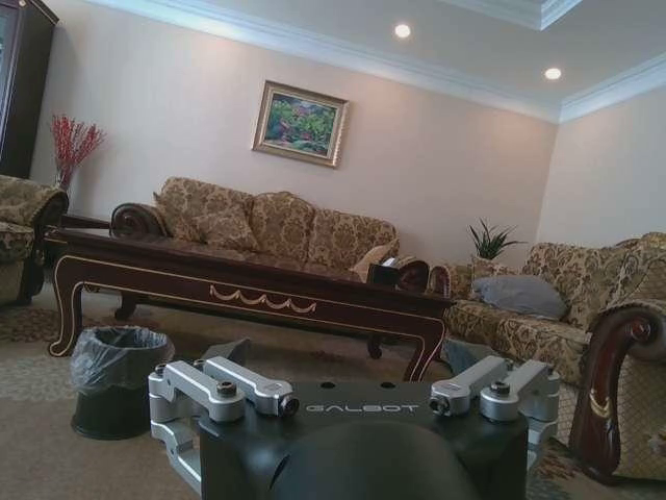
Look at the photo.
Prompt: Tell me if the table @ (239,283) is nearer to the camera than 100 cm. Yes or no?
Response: No

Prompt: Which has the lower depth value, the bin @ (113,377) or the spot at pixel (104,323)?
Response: The bin @ (113,377) is closer to the camera.

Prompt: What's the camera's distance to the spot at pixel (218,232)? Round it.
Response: 316 cm or so.

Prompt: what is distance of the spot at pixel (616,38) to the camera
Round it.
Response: 295 cm or so.

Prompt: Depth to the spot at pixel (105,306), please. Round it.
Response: 253 cm.

